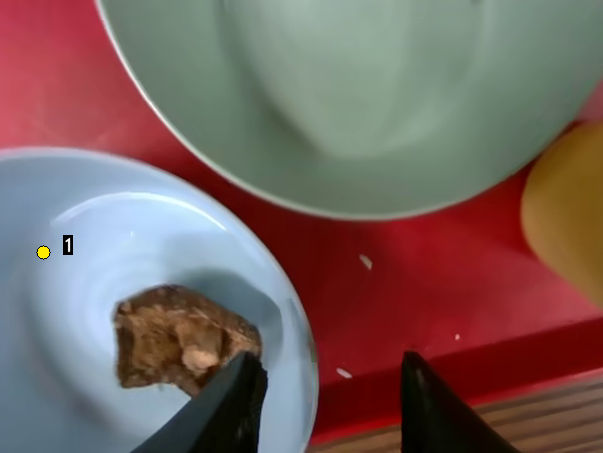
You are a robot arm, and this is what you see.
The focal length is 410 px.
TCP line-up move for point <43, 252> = Left: 3.5 inches, then up: 0.4 inches.
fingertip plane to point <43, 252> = 1.5 inches.
